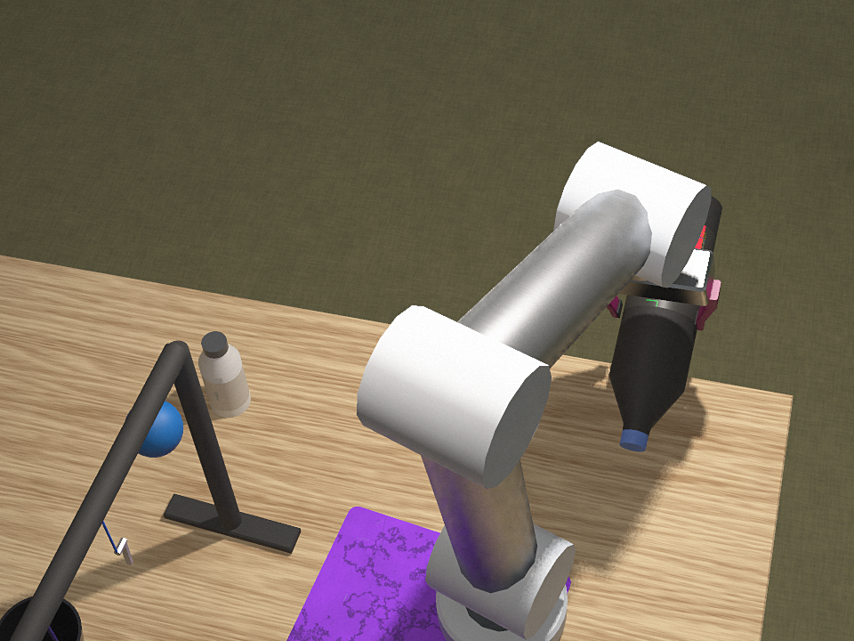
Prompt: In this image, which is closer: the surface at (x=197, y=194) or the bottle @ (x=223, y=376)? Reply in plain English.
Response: Of the bottle @ (x=223, y=376) and the surface at (x=197, y=194), the one nearer the lens is the bottle @ (x=223, y=376).

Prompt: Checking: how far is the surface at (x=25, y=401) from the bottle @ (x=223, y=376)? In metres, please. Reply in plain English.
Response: distance from the surface at (x=25, y=401) to the bottle @ (x=223, y=376) is roughly 0.28 metres

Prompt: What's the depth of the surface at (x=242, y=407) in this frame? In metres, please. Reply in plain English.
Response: The photo places the surface at (x=242, y=407) at a depth of 1.81 metres.

